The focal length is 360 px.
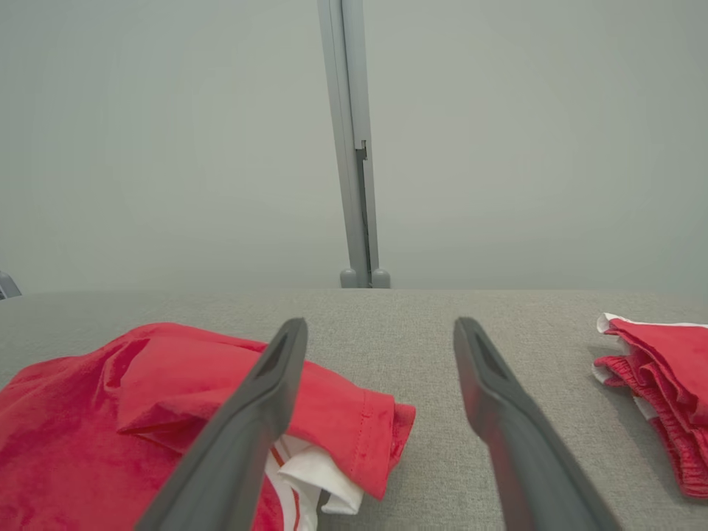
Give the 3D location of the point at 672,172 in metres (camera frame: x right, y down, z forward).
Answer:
(0.544, -0.161, 0.601)

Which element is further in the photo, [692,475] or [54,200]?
[54,200]

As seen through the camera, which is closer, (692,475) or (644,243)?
(692,475)

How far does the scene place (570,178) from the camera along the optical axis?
641mm

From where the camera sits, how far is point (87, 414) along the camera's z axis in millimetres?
277

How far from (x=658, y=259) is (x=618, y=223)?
117mm

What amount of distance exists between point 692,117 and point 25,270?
1.516 meters

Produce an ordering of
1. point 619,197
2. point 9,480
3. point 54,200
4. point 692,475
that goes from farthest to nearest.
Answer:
1. point 54,200
2. point 619,197
3. point 9,480
4. point 692,475

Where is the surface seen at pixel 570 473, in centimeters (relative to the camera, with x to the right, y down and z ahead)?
(3.6, 3.5, 5.7)

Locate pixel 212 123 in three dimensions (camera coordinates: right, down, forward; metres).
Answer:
(-0.269, -0.269, 0.732)

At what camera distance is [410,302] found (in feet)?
1.426

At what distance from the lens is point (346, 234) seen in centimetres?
78.6

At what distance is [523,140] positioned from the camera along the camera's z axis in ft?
2.070

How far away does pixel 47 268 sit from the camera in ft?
3.241

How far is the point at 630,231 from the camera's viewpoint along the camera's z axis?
65.7cm

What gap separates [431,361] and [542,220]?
494 mm

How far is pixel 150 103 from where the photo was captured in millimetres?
737

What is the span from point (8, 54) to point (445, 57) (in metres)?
0.838

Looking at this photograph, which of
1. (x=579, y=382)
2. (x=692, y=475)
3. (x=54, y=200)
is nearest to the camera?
(x=692, y=475)

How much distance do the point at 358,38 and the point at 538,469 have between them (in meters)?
0.693

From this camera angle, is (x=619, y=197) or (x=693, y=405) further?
(x=619, y=197)

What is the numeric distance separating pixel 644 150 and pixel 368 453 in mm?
705

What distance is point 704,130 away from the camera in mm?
562
